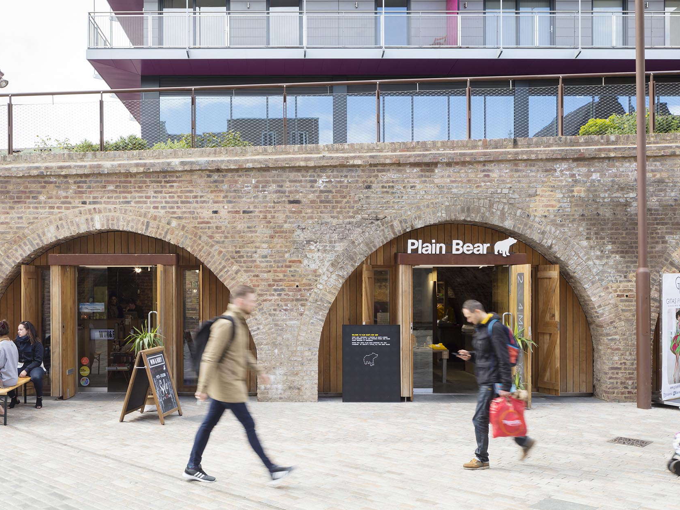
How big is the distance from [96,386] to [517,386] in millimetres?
7031

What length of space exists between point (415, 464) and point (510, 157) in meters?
5.29

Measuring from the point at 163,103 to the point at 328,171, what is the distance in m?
3.42

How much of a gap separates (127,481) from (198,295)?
17.0 feet

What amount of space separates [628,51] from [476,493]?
50.6 ft

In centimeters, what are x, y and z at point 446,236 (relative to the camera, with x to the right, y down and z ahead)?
(174, -30, 999)

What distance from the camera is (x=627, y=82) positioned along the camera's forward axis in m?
13.6

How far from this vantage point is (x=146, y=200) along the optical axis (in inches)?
387

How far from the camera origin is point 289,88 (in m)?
11.3

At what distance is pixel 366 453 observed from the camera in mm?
6490

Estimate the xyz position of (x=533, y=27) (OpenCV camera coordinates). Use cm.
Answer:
(535, -628, 1683)

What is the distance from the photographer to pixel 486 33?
1697 cm

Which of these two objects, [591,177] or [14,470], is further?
[591,177]

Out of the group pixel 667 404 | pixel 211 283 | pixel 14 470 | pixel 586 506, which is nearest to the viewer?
pixel 586 506

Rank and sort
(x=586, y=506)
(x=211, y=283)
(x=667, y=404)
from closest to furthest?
(x=586, y=506), (x=667, y=404), (x=211, y=283)

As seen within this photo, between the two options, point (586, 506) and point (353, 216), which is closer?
point (586, 506)

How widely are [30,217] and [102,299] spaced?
1.77 meters

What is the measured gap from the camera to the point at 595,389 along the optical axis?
392 inches

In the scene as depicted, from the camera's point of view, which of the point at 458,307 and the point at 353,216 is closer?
the point at 353,216

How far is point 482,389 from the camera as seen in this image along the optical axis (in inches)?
223

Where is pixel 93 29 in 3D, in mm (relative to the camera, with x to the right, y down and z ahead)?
(-6503, -5952, 16558)

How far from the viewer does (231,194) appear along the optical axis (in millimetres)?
9725

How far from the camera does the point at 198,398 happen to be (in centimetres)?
518
